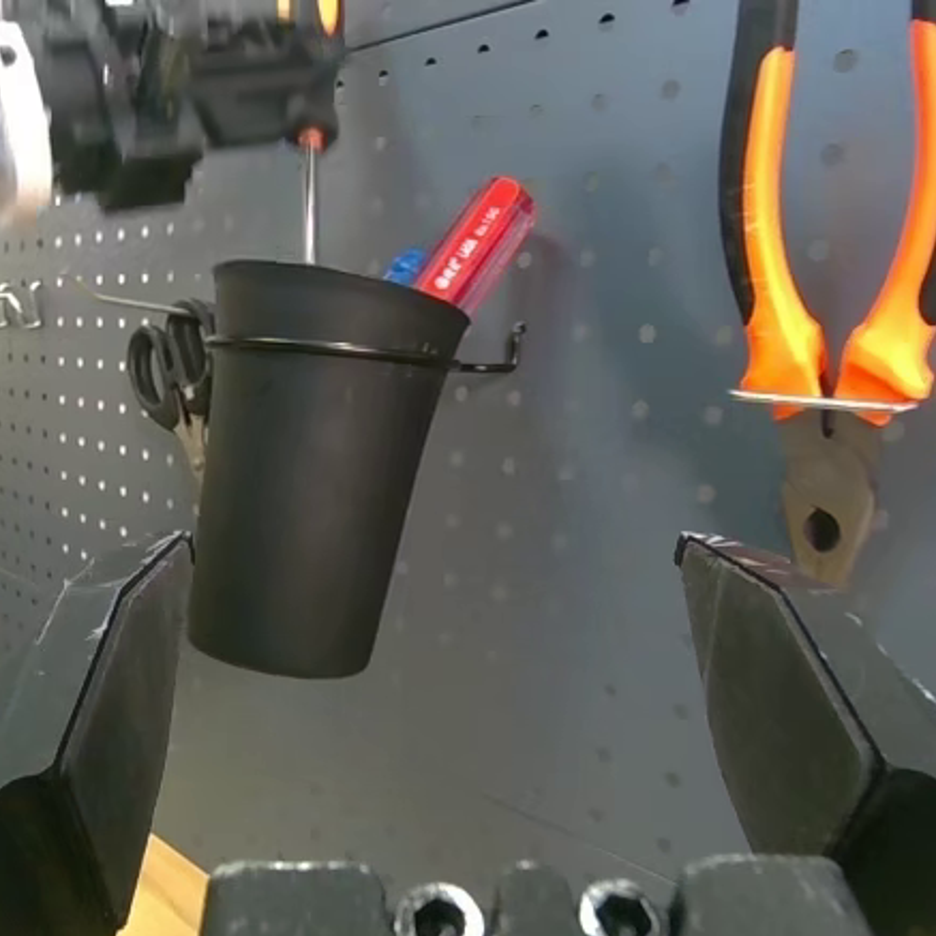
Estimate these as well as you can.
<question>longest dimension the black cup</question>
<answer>Looks like 0.119 m.</answer>
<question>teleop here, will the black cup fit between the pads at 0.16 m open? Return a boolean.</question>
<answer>True</answer>
